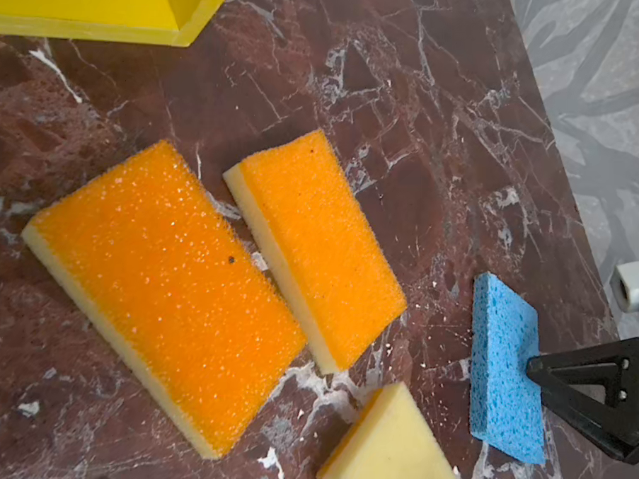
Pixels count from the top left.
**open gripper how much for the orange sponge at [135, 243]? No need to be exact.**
7 centimeters

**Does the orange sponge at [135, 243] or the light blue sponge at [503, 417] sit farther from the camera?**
The light blue sponge

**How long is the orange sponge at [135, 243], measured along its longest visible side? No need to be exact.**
11 centimeters

